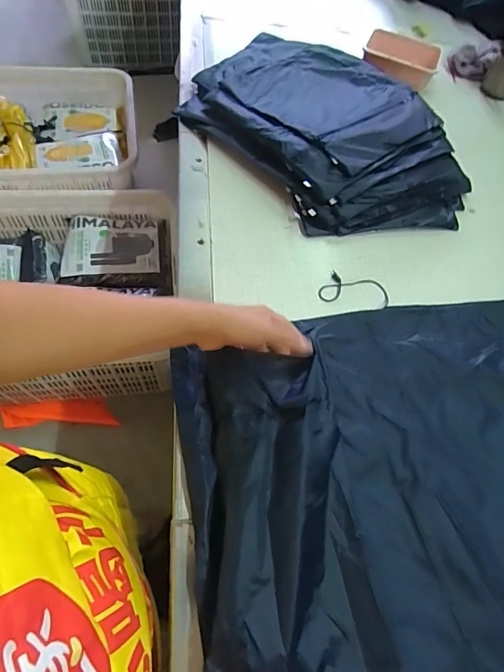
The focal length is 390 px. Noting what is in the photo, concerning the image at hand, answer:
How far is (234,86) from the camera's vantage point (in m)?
0.741

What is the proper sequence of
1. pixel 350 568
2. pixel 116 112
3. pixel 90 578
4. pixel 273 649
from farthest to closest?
pixel 116 112
pixel 350 568
pixel 273 649
pixel 90 578

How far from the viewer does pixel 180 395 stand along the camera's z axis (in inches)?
18.67

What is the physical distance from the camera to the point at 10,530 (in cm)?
20.6

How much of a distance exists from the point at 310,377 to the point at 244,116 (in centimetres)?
49.9

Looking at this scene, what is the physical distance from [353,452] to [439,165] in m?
0.529

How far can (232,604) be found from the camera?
1.155ft

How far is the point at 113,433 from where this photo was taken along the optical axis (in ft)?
3.983

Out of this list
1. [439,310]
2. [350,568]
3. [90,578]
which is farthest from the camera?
[439,310]

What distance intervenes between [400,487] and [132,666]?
12.11 inches

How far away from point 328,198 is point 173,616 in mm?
579

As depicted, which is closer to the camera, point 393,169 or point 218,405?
point 218,405

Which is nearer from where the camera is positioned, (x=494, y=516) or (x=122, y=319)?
(x=122, y=319)

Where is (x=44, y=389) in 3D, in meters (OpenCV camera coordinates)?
(-0.592, 0.151, 1.122)

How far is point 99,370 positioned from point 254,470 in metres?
0.807

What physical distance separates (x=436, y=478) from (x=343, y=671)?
0.696 ft

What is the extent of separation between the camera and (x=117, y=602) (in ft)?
1.014

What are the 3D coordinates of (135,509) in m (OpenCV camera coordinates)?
(-0.332, 0.497, 1.127)

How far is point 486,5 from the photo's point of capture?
107.6 centimetres

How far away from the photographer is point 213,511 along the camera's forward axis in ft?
1.334

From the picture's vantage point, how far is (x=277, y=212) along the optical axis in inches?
25.58

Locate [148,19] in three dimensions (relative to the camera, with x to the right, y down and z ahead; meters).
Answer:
(-0.509, -1.562, 1.947)

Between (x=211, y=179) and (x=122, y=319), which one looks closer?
(x=122, y=319)
